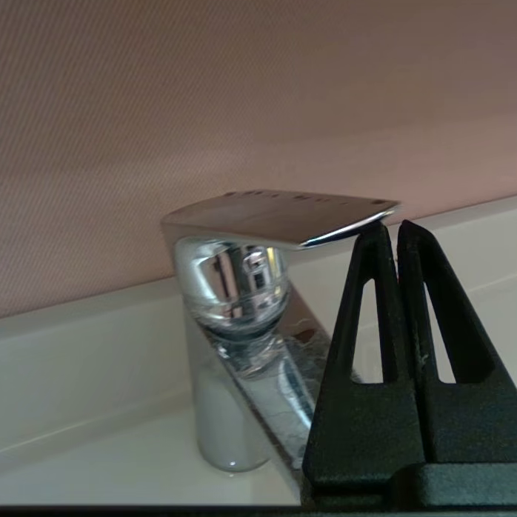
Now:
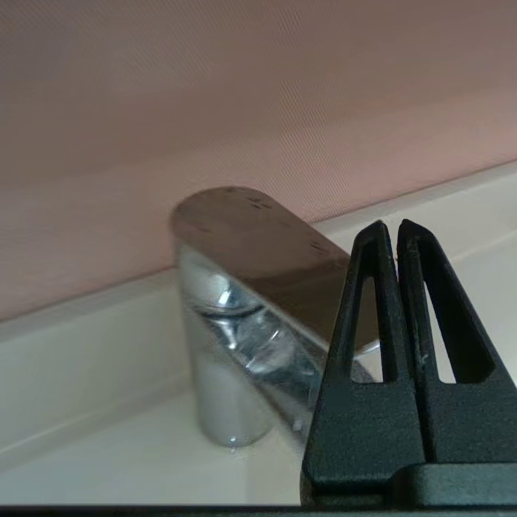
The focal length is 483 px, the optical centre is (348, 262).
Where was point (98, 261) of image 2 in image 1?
[104, 263]
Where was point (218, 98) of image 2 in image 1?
[240, 100]
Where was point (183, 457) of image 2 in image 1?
[177, 477]
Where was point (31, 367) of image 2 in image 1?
[28, 368]
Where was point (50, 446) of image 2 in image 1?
[42, 452]
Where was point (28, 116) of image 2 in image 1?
[39, 106]
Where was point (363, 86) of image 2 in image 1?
[394, 97]
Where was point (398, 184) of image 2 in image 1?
[425, 204]
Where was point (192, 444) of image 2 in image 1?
[188, 463]
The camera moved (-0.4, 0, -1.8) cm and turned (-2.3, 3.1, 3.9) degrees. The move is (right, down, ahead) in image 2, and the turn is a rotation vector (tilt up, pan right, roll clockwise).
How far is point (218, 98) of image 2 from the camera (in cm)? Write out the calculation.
In image 1: (240, 100)
Lens distortion: small
With the camera's turn undone = (240, 100) rotated by (2.3, -3.1, -3.9) degrees = (199, 85)
Disparity in x = 199 - 218 = -19 px
Pixels from centre = 199 - 348 = -149 px
Depth = (focal length × move right - pixels from centre × move ahead) / disparity = (483 × (-0.4) - (-149) × (-1.8)) / (-19) = (-193.2 - 268.2) / (-19) = -461.4 / (-19) = 24.3 cm
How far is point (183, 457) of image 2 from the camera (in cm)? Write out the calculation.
In image 1: (177, 477)
Lens distortion: small
With the camera's turn undone = (177, 477) rotated by (2.3, -3.1, -3.9) degrees = (165, 470)
Disparity in x = 165 - 183 = -18 px
Pixels from centre = 165 - 348 = -183 px
Depth = (focal length × move right - pixels from centre × move ahead) / disparity = (483 × (-0.4) - (-183) × (-1.8)) / (-18) = (-193.2 - 329.4) / (-18) = -522.6 / (-18) = 29.0 cm
